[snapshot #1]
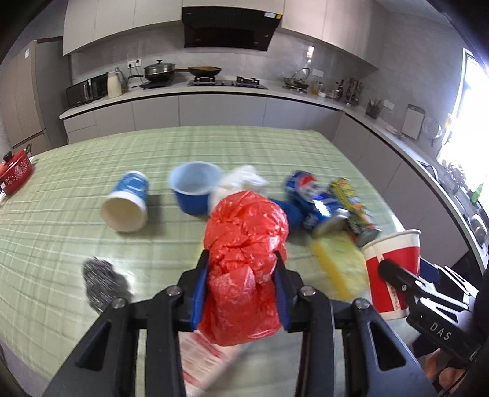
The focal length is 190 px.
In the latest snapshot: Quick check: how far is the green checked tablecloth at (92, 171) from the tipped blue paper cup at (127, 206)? Somewhere around 253 millimetres.
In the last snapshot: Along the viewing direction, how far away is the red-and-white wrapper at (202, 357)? Roughly 146 millimetres.
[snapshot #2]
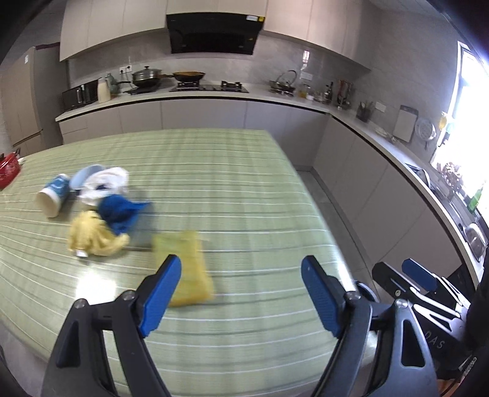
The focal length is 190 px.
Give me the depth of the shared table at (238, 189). It's 363 millimetres away.
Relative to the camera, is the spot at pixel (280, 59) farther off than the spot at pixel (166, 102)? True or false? True
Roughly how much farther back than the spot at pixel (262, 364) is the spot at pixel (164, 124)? Close to 1323 millimetres.
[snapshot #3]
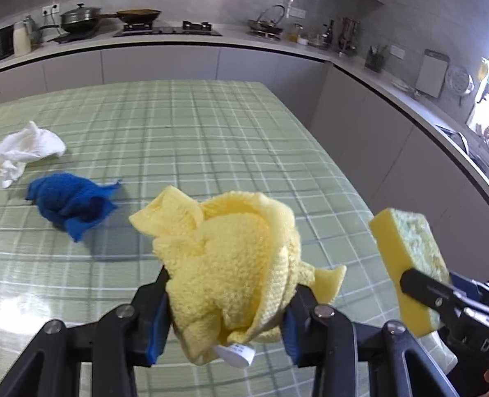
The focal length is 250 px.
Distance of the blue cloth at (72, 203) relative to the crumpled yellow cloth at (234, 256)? Close to 185 millimetres.
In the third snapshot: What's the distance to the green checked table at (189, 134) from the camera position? It's about 362 millimetres away.
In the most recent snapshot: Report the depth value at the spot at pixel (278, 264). It's about 89 millimetres away.
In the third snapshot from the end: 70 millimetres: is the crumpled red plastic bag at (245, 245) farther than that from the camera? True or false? True
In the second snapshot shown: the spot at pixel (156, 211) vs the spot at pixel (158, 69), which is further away That would be the spot at pixel (158, 69).
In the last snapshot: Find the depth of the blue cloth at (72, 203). 192 millimetres, roughly.
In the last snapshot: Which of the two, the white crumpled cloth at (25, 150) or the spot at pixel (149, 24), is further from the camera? That's the spot at pixel (149, 24).
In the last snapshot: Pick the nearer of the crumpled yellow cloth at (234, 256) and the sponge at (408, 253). The crumpled yellow cloth.
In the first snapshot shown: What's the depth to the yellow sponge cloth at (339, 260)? 227 millimetres or so.
